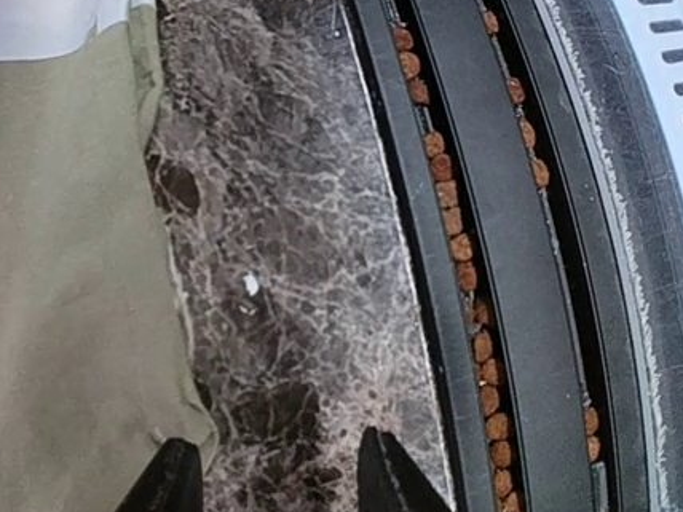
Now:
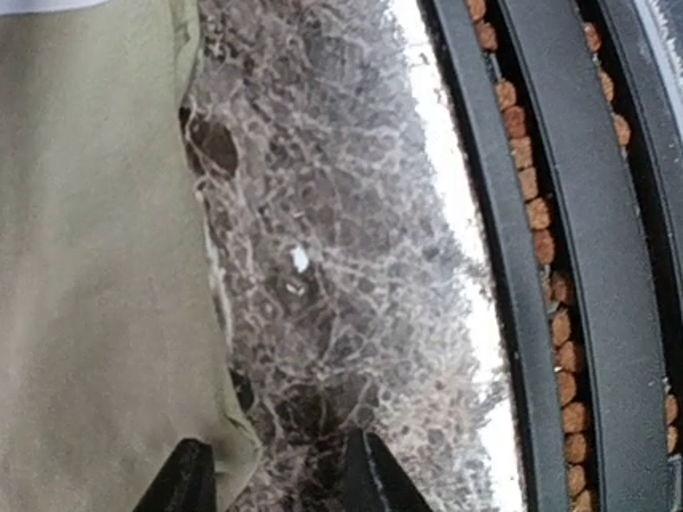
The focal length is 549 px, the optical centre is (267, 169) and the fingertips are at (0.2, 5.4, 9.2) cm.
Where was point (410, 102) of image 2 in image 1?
[348, 151]
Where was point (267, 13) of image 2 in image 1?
[227, 73]
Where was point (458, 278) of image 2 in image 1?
[388, 302]
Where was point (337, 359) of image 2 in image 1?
[283, 370]
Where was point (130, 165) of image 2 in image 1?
[104, 191]
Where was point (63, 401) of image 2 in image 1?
[48, 395]
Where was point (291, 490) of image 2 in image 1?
[244, 484]
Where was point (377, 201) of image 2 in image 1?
[317, 236]
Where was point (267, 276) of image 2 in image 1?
[223, 299]
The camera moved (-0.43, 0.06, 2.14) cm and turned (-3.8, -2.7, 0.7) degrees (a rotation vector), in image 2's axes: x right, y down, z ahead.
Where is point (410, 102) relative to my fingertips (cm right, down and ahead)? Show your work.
Match in image 1: (348, 151)
Lens distortion: too large to triangulate
Estimated depth ≈ 12.1 cm
Right of the camera ≈ 3.3 cm
Down from the camera ≈ -1.5 cm
From the fingertips = (right, down, depth) - fingertips = (3.3, -1.5, 12.1) - (0.2, 5.4, 9.2) = (3.1, -6.9, 2.9) cm
Between the fingers? no
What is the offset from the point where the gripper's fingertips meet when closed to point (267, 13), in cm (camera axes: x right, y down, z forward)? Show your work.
Match in image 1: (227, 73)
Lens distortion: too large to triangulate
Estimated depth ≈ 12.8 cm
Right of the camera = (x - centre x) · depth / focal length = (267 - 267) · 12.8 / 549 = 0.0 cm
Down from the camera = (y - centre y) · depth / focal length = (13 - 169) · 12.8 / 549 = -3.6 cm
From the fingertips = (right, down, depth) - fingertips = (0.0, -3.6, 12.8) - (0.2, 5.4, 9.2) = (-0.2, -9.0, 3.6) cm
Between the fingers? no
